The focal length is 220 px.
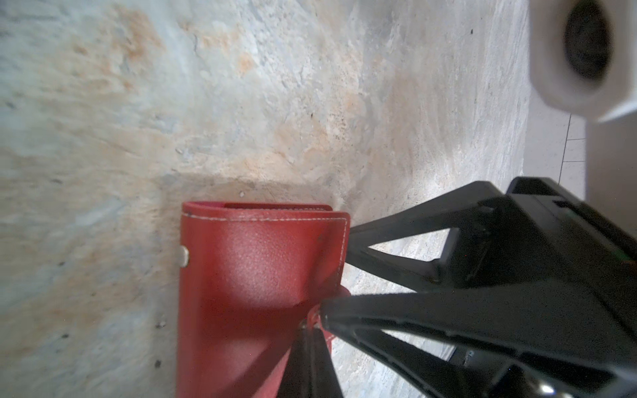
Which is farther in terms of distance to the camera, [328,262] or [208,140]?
[328,262]

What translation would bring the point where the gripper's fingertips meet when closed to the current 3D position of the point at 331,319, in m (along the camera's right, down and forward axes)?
(0.012, -0.005, 0.007)

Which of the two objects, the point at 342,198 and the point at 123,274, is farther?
the point at 342,198

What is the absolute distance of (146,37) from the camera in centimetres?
6.6

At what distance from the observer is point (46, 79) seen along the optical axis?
5.5 cm

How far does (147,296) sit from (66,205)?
0.111ft

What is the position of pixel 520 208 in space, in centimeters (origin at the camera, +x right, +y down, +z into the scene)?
(9.0, -0.1, 9.3)

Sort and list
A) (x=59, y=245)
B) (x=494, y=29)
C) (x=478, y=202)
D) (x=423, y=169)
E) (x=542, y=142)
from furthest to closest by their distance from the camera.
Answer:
(x=542, y=142) → (x=494, y=29) → (x=423, y=169) → (x=478, y=202) → (x=59, y=245)

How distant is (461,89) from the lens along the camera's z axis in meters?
0.21

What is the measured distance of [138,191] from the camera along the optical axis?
6.9cm

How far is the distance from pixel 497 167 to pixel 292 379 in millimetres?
399

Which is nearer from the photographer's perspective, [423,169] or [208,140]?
[208,140]

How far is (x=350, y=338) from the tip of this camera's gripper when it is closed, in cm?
2.3

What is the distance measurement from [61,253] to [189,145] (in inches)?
1.76

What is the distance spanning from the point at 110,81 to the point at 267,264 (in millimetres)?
72

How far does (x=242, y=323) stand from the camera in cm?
8.8

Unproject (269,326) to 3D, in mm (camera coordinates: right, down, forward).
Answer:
(-16, 46, 96)

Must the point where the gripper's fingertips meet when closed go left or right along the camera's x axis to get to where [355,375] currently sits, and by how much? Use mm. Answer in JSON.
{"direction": "right", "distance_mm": 36}

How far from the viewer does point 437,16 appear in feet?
0.55

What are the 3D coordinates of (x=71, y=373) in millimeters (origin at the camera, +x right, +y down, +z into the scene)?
(-70, 45, 65)

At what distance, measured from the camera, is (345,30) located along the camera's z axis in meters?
0.11

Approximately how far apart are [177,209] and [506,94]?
1.373ft

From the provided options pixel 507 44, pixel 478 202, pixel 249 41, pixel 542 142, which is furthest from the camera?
pixel 542 142

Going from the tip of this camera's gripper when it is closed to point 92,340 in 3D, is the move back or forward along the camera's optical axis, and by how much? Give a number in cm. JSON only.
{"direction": "back", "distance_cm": 2.7}

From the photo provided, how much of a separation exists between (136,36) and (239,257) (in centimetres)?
7.0

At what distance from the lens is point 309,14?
0.324 feet

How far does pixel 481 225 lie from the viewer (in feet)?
0.35
